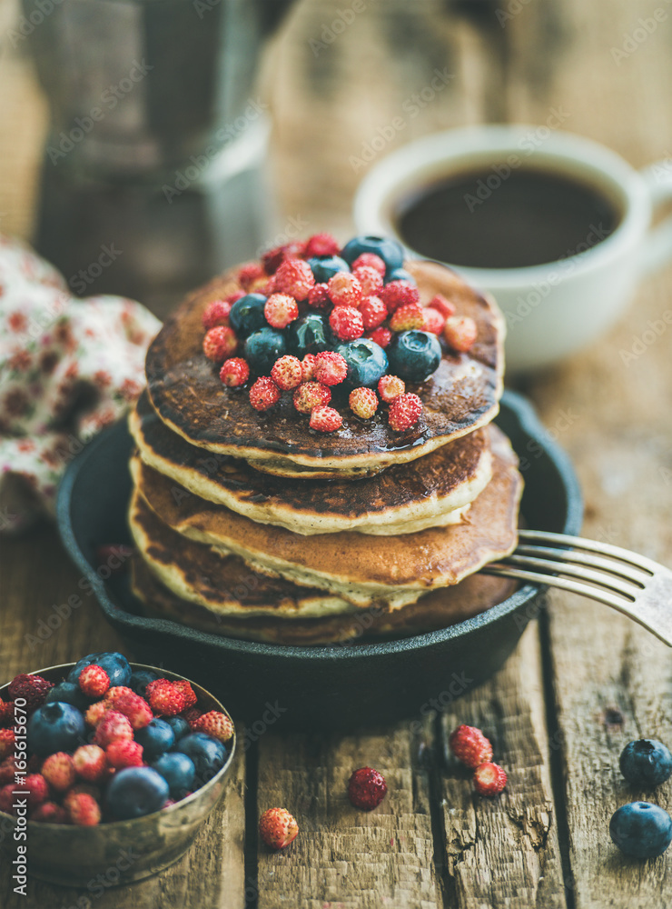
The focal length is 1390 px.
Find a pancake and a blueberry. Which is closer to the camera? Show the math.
Pancake: pixel (350, 552), depth ≈ 38.6 cm
Blueberry: pixel (136, 793), depth ≈ 34.8 cm
Compare the depths: 34.8 < 38.6
Answer: blueberry
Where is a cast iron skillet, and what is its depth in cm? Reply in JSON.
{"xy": [316, 668], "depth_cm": 37.9}
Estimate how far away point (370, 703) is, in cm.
39.9
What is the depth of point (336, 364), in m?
0.374
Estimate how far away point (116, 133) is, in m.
0.541
